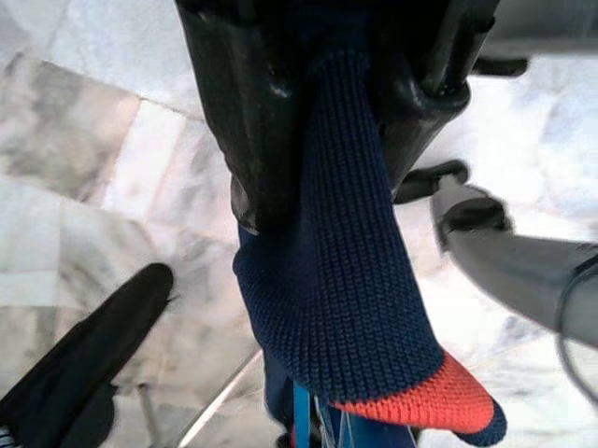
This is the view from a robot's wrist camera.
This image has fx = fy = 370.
Q: Under 40 cm from the camera, pixel x=498, y=101? True or false?
A: false
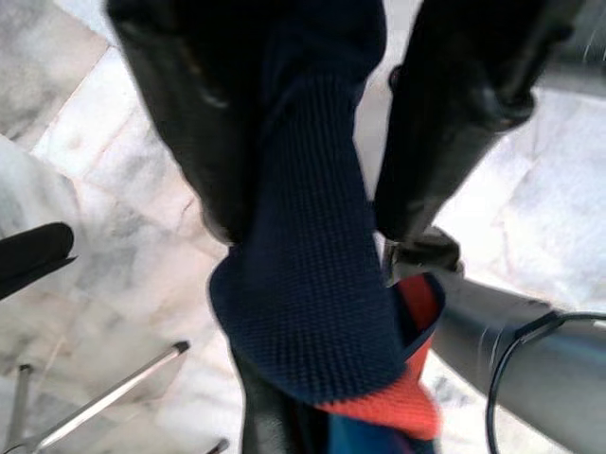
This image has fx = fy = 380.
Q: Under 60 cm from the camera, pixel x=556, y=361? True or false?
A: true
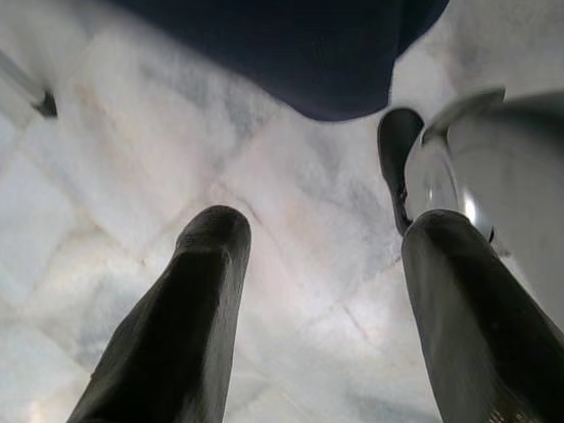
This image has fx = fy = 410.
Q: Under 100 cm from the camera, pixel x=181, y=218? True or false?
A: true
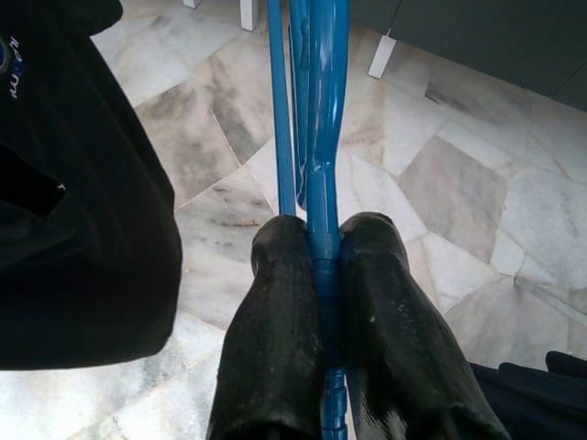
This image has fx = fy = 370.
Q: Under 50 cm from the camera, pixel x=381, y=192? True or false?
A: false
